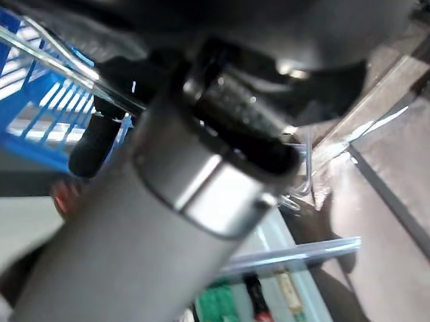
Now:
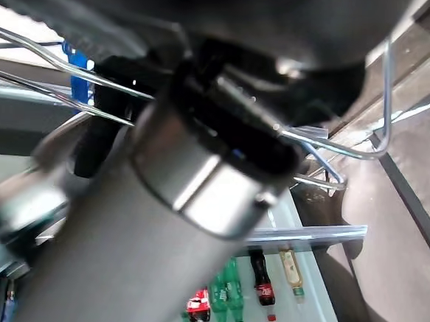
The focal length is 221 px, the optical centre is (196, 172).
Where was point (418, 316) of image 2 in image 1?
out of view
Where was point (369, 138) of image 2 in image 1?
[346, 150]
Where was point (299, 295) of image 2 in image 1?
[301, 320]
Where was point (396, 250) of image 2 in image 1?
[390, 260]
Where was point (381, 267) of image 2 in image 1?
[379, 279]
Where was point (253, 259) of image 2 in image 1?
[249, 287]
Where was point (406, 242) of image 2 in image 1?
[399, 250]
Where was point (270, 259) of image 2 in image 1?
[266, 283]
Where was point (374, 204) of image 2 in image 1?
[361, 214]
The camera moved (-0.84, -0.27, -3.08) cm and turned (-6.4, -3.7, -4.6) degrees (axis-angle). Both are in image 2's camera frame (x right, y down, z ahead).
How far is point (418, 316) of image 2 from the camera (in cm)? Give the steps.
Match in image 1: out of view, so can't triangulate
Estimated depth ≈ 78.1 cm
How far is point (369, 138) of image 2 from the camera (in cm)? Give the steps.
Match in image 1: (346, 150)
Lens distortion: small
Corrected for the turn = (346, 150) rotated by (6.4, 3.7, 4.6) degrees = (373, 137)
Parallax in x = 373 - 369 = 4 px, too small to triangulate
Estimated depth ≈ 93.4 cm
